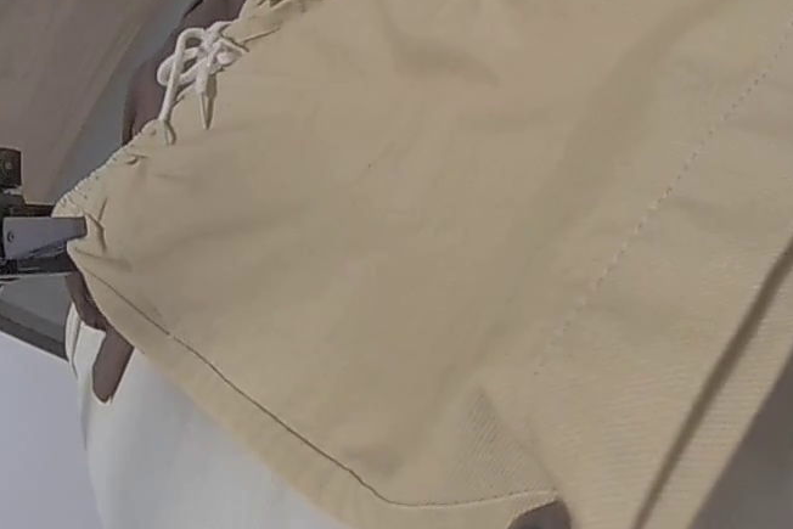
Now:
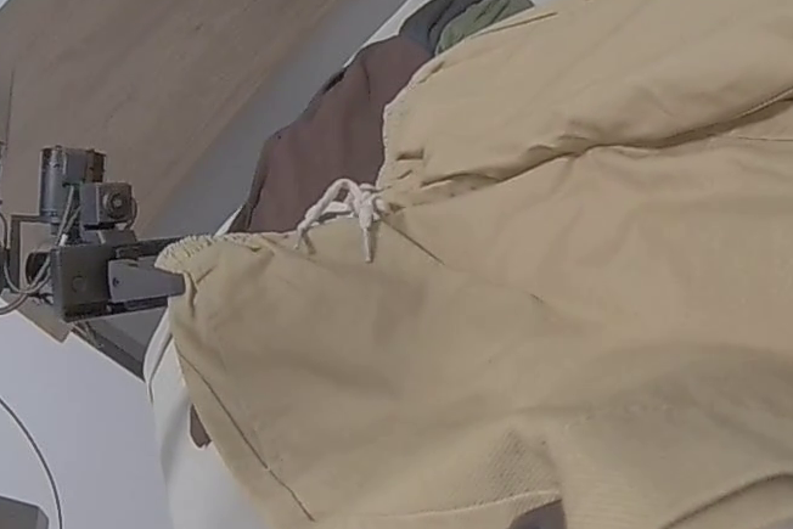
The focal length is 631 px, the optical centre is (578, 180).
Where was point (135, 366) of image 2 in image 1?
[57, 348]
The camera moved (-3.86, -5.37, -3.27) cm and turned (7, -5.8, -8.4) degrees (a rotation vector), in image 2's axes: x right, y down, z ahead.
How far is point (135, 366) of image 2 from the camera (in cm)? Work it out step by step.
Match in image 1: (57, 348)
Lens distortion: too large to triangulate
Estimated depth ≈ 83.7 cm
